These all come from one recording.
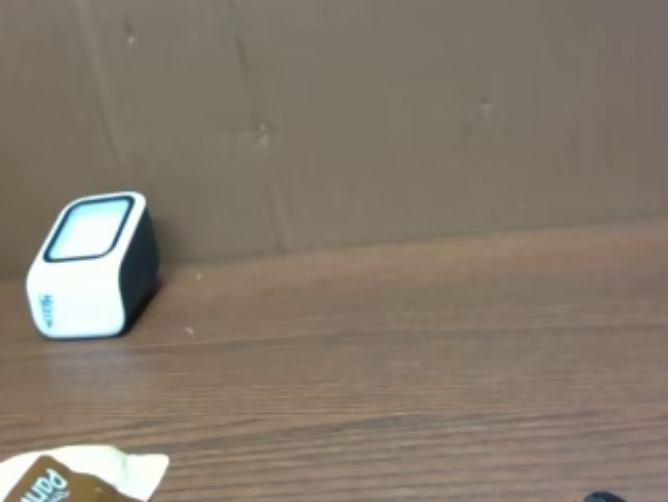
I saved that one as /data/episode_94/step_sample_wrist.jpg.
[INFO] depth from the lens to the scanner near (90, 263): 54.4 cm.
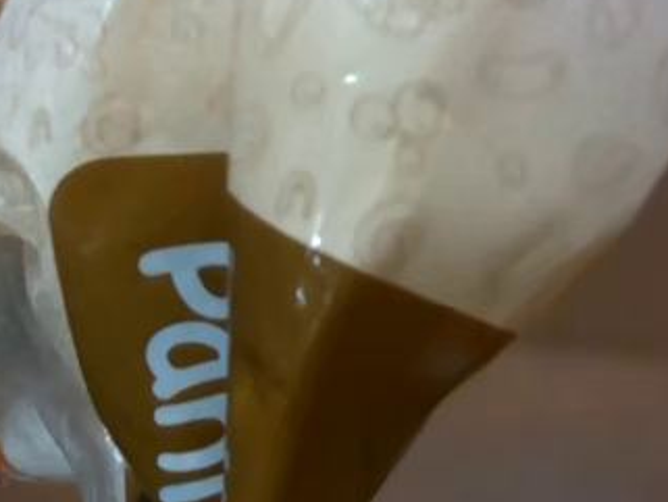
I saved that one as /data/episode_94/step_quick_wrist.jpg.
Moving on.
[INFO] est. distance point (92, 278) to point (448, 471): 42.7 cm.
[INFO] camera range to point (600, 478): 44.9 cm.
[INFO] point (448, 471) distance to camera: 46.1 cm.
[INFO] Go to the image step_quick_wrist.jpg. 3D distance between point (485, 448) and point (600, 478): 7.1 cm.
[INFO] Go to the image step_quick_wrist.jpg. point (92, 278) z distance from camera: 7.3 cm.
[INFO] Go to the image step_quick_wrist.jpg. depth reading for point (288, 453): 6.4 cm.
